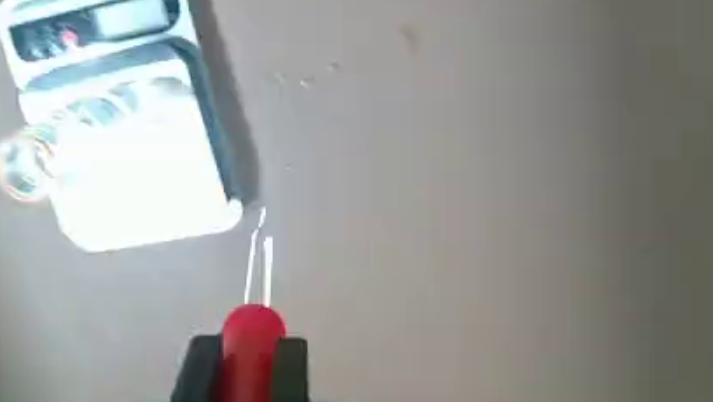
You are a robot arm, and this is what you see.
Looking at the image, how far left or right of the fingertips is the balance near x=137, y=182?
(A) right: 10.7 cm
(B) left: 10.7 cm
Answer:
(B) left: 10.7 cm
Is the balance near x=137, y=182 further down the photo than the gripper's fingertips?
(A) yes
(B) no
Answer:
(B) no
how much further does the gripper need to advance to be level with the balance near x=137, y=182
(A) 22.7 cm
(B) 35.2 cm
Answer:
(B) 35.2 cm
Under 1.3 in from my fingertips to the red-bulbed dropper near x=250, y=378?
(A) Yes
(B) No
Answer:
(A) Yes
